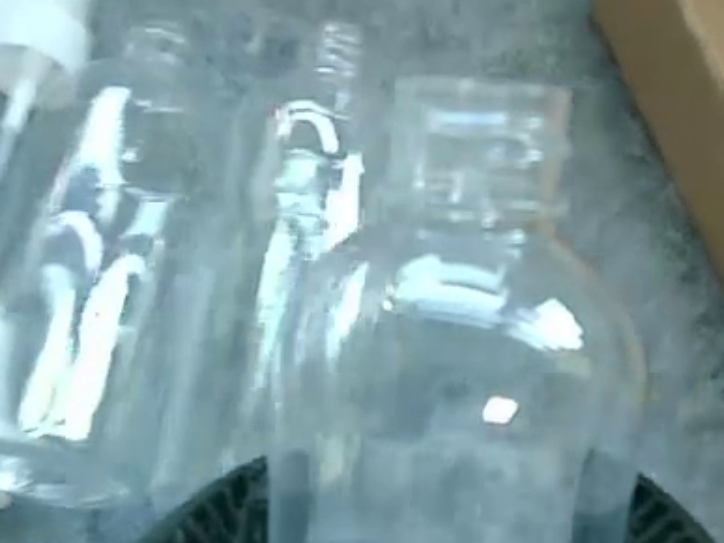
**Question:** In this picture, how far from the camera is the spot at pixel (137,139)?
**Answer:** 21.7cm

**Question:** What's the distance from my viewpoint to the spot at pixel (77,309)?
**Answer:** 16.9cm

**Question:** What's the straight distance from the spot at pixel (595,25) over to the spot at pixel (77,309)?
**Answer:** 14.9cm

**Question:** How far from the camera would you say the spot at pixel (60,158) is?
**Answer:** 21.7cm

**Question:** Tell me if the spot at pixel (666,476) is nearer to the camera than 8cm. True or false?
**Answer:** false

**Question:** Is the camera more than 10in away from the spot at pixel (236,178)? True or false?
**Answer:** false

